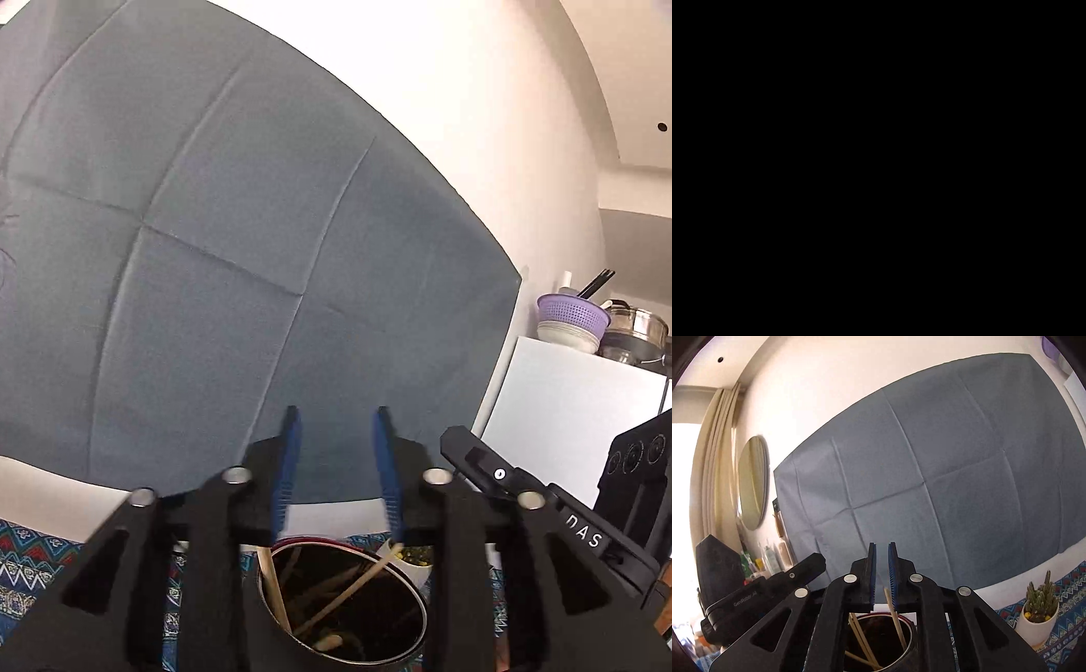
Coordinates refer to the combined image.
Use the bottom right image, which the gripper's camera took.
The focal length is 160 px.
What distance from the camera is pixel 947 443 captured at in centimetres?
31.8

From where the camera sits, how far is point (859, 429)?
406mm

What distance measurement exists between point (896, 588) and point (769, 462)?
0.83 metres

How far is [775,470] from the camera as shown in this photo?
1.984 ft

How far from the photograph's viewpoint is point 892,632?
0.525ft

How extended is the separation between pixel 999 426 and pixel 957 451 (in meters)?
0.14

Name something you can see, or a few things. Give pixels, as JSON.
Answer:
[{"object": "white pot", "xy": [1037, 615]}, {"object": "oval mirror", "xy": [752, 483]}, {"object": "patterned blue worktop cloth", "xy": [1065, 625]}]

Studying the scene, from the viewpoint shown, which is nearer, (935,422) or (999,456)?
(999,456)

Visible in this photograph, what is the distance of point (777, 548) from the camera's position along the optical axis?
65.5 cm

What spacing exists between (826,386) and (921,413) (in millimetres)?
393

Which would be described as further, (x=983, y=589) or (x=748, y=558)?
(x=748, y=558)

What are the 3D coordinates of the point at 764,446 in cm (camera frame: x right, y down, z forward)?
(-61.0, -33.1, 64.6)

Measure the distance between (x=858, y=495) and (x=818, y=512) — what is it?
0.548 feet

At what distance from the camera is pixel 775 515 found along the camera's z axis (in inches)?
23.73

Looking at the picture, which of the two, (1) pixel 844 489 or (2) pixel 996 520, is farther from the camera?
(1) pixel 844 489

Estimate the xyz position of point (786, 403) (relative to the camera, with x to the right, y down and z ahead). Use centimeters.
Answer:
(-45.0, -51.4, 55.1)

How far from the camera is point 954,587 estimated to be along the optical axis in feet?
1.12

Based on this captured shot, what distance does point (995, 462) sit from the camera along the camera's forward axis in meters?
0.27
